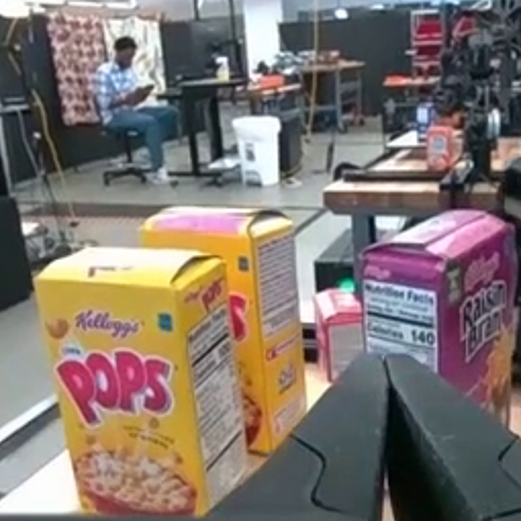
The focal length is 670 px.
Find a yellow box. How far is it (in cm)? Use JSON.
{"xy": [131, 299], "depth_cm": 27.5}
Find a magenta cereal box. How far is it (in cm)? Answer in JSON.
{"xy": [436, 272], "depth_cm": 28.0}
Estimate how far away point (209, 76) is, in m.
5.384
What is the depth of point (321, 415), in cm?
8.0
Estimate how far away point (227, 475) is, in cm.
31.6
